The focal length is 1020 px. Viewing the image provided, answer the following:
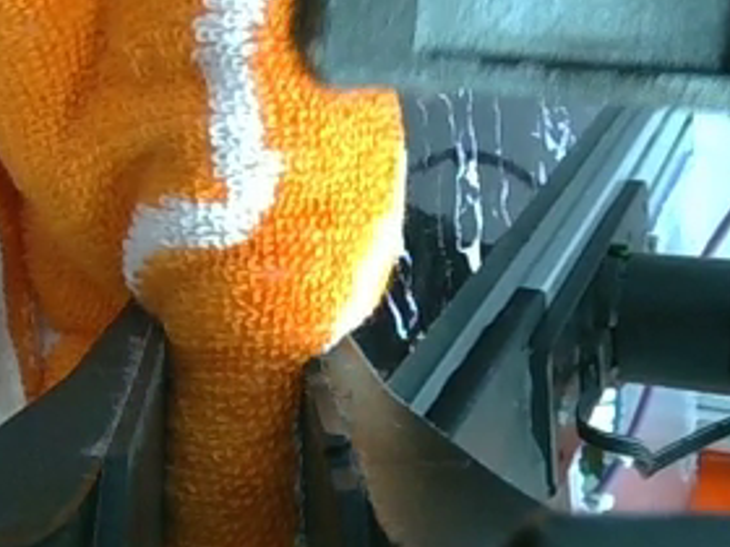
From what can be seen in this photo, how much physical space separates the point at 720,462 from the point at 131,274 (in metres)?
0.770

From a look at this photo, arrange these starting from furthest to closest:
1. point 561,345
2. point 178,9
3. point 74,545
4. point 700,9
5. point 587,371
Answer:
point 587,371
point 561,345
point 700,9
point 178,9
point 74,545

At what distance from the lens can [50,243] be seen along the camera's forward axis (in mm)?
138

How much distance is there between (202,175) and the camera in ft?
0.376

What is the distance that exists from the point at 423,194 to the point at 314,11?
0.205m

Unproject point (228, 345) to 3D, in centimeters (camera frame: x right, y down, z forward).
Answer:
(-1.6, 0.8, 12.0)

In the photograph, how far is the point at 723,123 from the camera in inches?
30.16

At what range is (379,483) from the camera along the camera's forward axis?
0.281 feet

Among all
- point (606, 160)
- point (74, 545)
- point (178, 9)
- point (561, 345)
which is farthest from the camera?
point (606, 160)

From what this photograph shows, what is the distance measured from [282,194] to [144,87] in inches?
0.80

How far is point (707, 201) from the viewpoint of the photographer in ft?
2.564

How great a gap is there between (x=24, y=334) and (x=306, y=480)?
0.054 meters

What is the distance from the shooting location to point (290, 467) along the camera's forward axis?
0.417 feet

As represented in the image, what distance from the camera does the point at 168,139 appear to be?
0.115 meters

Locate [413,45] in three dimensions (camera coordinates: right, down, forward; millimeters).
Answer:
(5, -25, 113)

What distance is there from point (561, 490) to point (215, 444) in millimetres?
369

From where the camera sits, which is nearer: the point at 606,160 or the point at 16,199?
the point at 16,199

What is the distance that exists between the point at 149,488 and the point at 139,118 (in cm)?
4.5

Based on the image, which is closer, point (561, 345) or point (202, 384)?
point (202, 384)

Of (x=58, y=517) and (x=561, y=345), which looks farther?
(x=561, y=345)

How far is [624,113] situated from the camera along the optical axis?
0.569 metres

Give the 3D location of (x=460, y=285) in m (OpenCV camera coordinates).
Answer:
(0.031, 0.003, 0.348)

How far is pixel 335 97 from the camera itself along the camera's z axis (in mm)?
117
